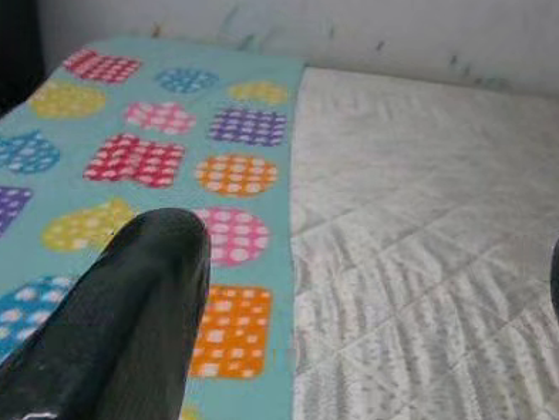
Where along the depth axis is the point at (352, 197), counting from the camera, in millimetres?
878 mm
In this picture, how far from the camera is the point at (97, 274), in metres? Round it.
0.08 m
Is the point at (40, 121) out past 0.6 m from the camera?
yes
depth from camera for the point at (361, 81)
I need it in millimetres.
1316 mm
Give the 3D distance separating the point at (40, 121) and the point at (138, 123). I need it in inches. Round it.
6 in
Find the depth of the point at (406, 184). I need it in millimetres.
928 mm
